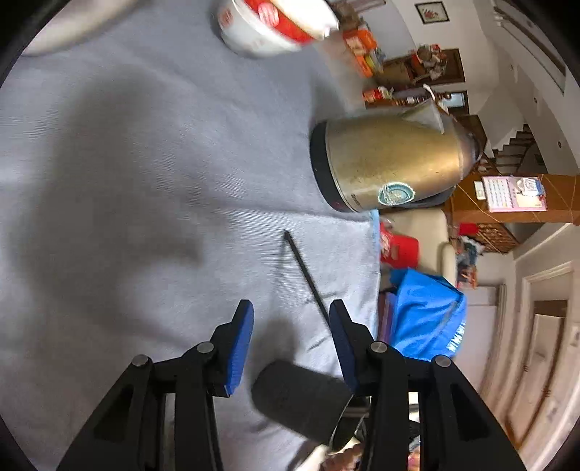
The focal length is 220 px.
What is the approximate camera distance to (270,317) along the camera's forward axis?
22.2cm

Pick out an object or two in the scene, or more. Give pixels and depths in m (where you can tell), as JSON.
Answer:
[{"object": "dark grey cylindrical utensil holder", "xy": [300, 402], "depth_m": 0.165}, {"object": "red band", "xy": [272, 25]}, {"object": "brass-coloured metal electric kettle", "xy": [392, 167], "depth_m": 0.226}, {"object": "thin black chopstick", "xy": [308, 277], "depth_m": 0.268}]

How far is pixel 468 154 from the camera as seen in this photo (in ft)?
0.622

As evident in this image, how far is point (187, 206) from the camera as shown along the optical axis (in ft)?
0.507

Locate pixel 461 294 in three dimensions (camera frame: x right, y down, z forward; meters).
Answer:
(1.111, 0.292, 1.103)

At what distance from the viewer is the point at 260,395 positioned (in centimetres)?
18.8

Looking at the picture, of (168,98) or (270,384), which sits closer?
(168,98)

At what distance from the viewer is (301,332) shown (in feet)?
0.855

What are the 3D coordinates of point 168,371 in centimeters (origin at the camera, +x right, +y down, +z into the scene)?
(-4.3, 4.3, 6.2)

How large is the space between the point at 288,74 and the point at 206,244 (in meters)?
0.272

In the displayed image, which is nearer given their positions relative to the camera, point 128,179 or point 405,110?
point 128,179

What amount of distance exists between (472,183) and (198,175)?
225.4 centimetres

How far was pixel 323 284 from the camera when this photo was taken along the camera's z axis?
0.987ft

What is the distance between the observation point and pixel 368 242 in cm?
42.2

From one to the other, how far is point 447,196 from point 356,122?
20.5cm

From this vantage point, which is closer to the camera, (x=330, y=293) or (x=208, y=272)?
(x=208, y=272)

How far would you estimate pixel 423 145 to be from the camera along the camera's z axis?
198 millimetres

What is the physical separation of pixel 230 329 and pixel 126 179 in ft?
0.397
